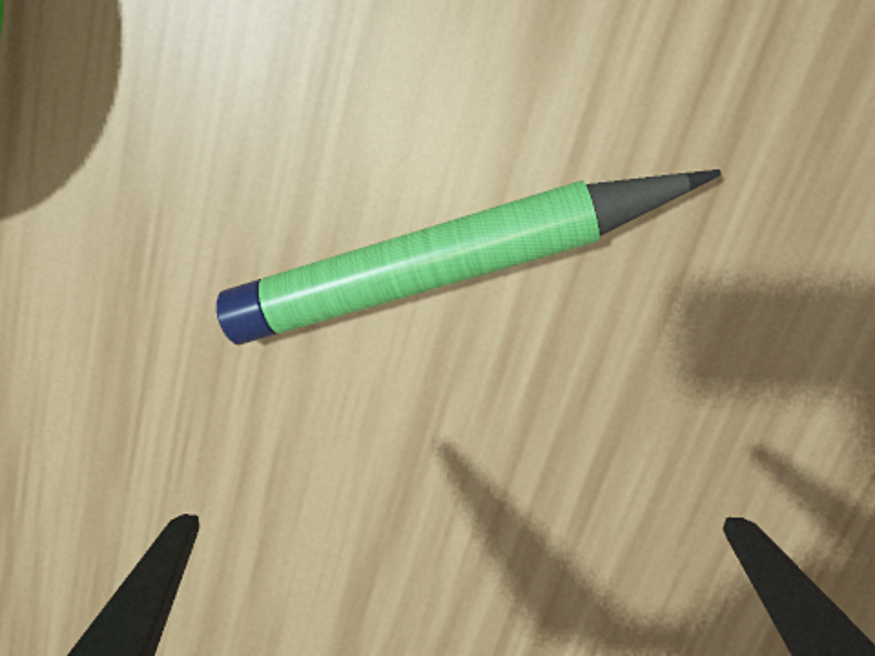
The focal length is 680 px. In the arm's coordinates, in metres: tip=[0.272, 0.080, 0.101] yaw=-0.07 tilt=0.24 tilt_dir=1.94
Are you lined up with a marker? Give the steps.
Marker: at (443, 254)
Where the gripper would land: (466, 356)
Gap right in the image ≈ -0.006 m
Gap up in the image ≈ 0.034 m
Image right, in the arm's axes = (cos(yaw), sin(yaw)) = (cos(-0.07), sin(-0.07)) = (0.998, -0.070)
Image up, in the arm's axes = (-sin(yaw), cos(yaw)) = (0.070, 0.998)
Move = gap right · image right + gap up · image up = -0.006 · (0.998, -0.070) + 0.034 · (0.070, 0.998) = (-0.004, 0.034) m
Goal = tip + move = (0.272, 0.080) + (-0.004, 0.034) = (0.268, 0.114) m
Length of the move = √((-0.004)² + 0.034²) = 0.034 m
Lined up (within 0.02 m)? 0.034 ≥ 0.02, so no
